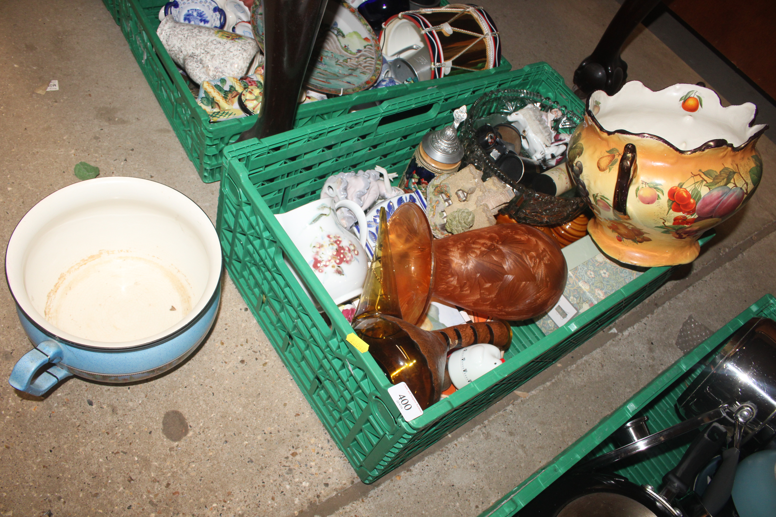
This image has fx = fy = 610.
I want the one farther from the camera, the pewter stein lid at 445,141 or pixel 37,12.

pixel 37,12

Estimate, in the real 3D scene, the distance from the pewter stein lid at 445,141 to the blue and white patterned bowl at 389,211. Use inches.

approximately 4.7 inches

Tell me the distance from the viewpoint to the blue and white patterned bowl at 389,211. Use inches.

approximately 30.8 inches

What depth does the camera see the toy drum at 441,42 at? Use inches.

approximately 38.2 inches

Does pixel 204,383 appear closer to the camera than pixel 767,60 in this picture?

yes

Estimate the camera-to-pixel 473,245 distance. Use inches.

approximately 27.6 inches

